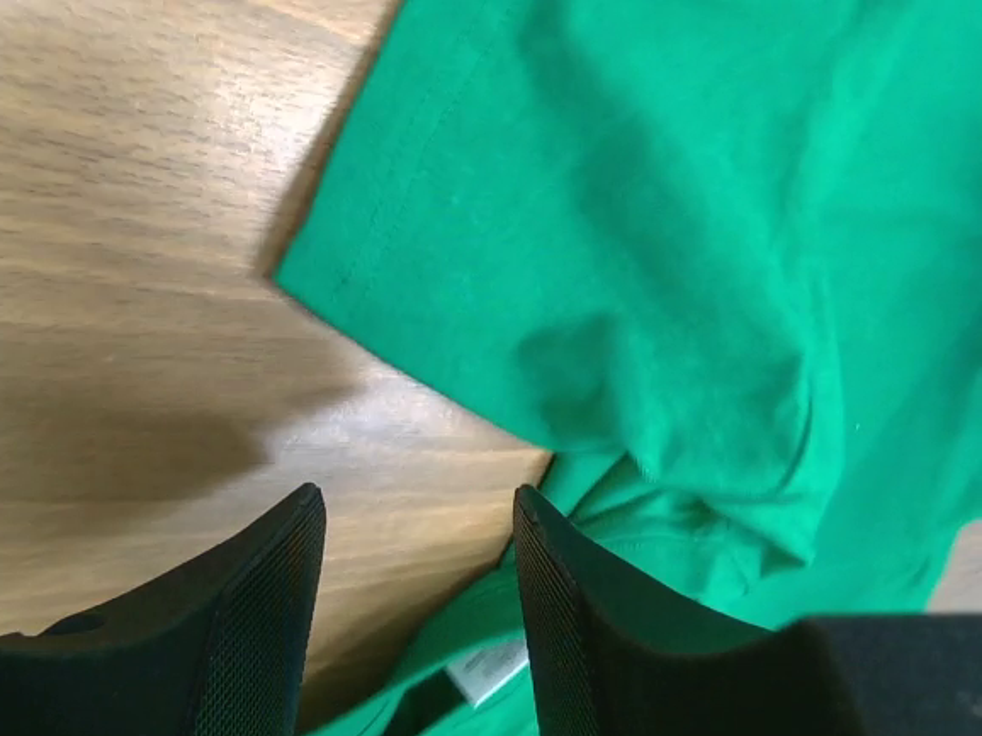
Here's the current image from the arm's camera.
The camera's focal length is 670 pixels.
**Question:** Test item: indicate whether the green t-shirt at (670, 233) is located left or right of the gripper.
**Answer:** right

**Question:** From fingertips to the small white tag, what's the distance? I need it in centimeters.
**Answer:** 7.2

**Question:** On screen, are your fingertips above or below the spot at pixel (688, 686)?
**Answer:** above

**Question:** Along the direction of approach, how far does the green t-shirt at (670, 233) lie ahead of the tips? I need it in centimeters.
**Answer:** 7.0

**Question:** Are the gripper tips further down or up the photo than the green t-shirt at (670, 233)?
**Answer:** down

